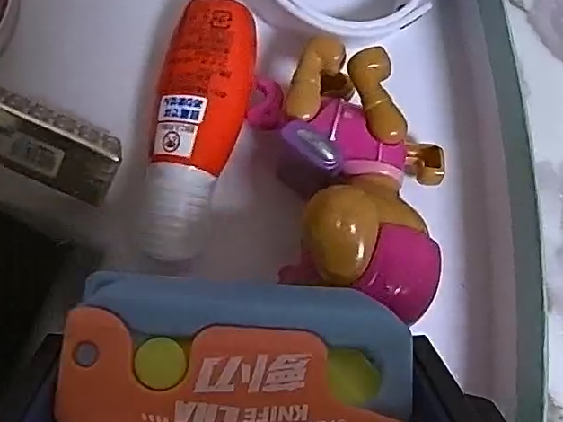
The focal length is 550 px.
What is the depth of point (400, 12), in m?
0.159
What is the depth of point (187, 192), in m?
0.146
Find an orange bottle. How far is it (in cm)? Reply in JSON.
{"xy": [202, 96], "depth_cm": 14.9}
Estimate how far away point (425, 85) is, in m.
0.174
